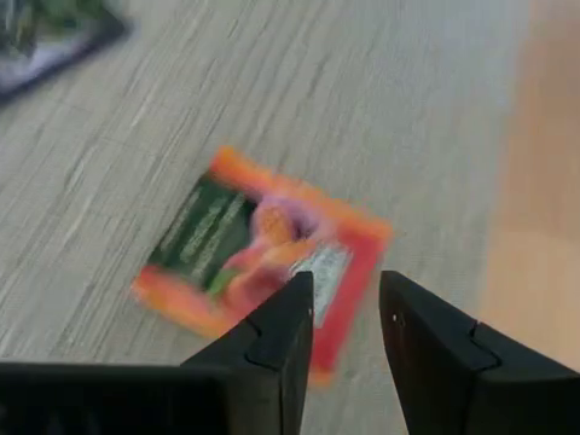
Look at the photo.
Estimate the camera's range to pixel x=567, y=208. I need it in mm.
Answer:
195
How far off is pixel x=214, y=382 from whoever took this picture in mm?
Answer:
36
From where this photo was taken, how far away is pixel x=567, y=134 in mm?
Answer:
208
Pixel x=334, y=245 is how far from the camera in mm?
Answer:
166
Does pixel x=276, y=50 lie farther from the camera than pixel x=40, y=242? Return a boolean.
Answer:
True
